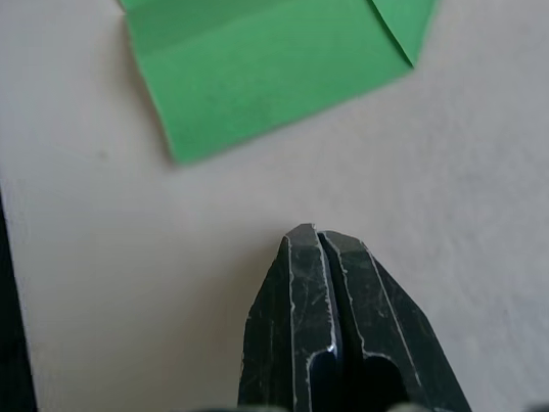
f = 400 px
Q: How far is the sheet at column 272, row 43 away from the spot at column 421, row 131? Measure in centimeters. Round it.
A: Roughly 5 centimeters
Q: Please report the distance between the lens and the spot at column 255, row 90. Measure in centimeters. Round it.
A: Roughly 12 centimeters
Q: Distance from camera to the sheet at column 272, row 43: does it exceed 6.3 centimeters?
A: Yep
Q: Find the distance between the spot at column 91, row 57 and the camera. Measure in centimeters. Round it.
A: Roughly 14 centimeters
Q: What's the z-distance of the spot at column 351, row 238 from the camera? Measure in centimeters. Round it.
A: Roughly 8 centimeters
Q: Estimate how far from the lens the spot at column 102, row 133 is. Measure in centimeters. Round it.
A: Roughly 13 centimeters
Q: What is the distance between the spot at column 489, row 137 and the spot at column 272, row 52, measured point to point? Measure in centimeters. Round it.
A: Roughly 7 centimeters
